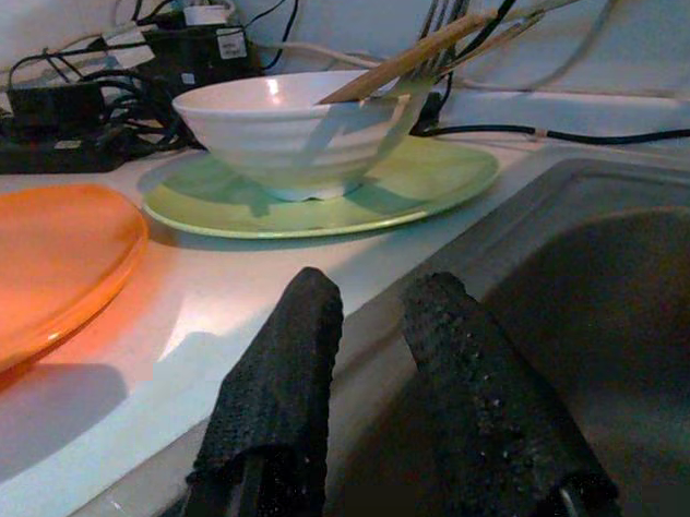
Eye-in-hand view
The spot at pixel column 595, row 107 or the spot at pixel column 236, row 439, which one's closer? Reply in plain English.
Pretty sure it's the spot at pixel column 236, row 439.

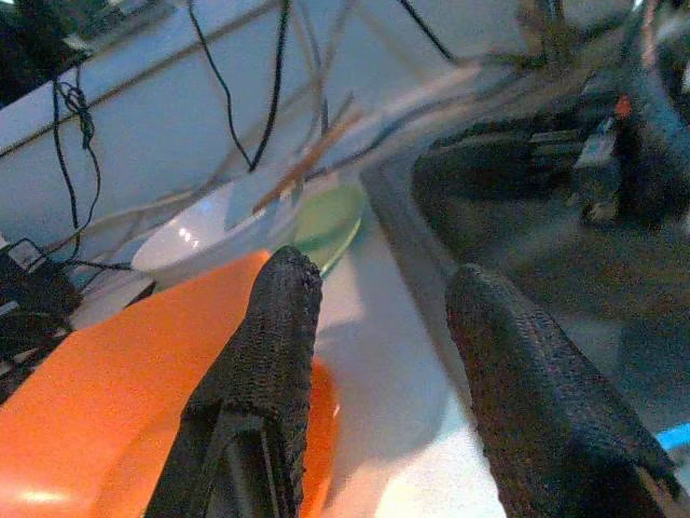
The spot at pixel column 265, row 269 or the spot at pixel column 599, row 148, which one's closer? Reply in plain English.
Pretty sure it's the spot at pixel column 265, row 269.

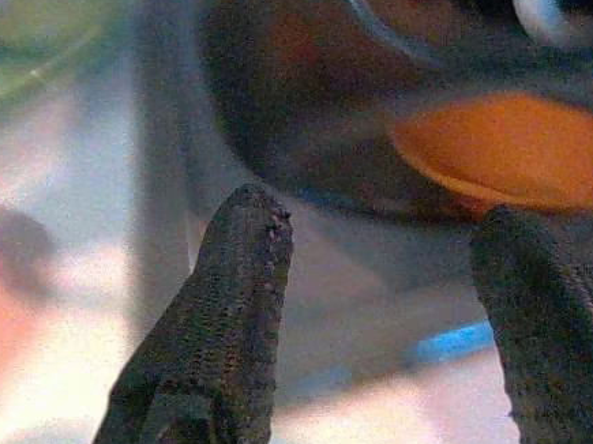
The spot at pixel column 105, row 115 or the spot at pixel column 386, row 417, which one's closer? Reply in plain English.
Pretty sure it's the spot at pixel column 386, row 417.

